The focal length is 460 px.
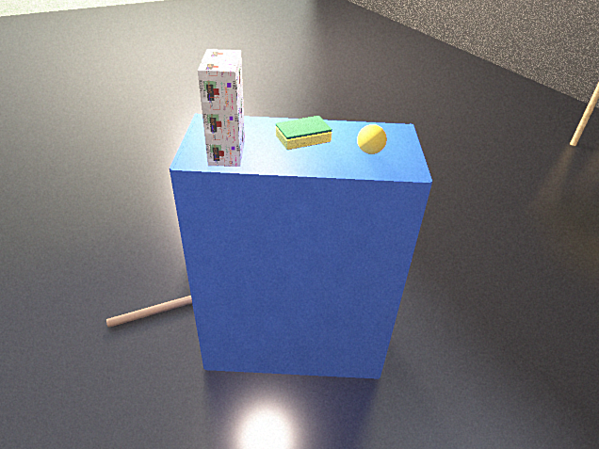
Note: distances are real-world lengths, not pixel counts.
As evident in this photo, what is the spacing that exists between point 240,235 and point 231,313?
9.83 inches

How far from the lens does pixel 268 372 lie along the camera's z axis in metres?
1.231

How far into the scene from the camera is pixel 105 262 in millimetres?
1535

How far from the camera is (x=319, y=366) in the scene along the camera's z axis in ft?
3.958

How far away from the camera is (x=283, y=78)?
279.5 cm

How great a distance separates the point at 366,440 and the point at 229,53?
92.0 centimetres

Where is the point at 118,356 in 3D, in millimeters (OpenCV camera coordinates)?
(-499, 363, 1259)

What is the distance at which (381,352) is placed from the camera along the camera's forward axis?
3.796 ft

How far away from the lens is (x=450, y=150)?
219.5 centimetres

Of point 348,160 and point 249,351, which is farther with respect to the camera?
point 249,351

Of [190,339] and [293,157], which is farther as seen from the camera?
[190,339]

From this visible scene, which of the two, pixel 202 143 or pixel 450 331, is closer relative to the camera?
pixel 202 143

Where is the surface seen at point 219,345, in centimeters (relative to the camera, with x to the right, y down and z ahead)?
(-20.2, 30.9, 116.3)

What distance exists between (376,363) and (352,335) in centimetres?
13.5

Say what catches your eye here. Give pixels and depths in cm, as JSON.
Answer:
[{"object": "box", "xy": [222, 106], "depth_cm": 76.7}, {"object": "ball", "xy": [372, 139], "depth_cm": 85.5}, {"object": "sponge", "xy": [303, 133], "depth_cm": 88.9}, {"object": "hammer", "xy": [149, 312], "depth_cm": 135.3}]

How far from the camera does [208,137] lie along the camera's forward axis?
80.4cm

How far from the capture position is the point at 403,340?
1333mm

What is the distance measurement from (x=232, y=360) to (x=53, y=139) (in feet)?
5.076
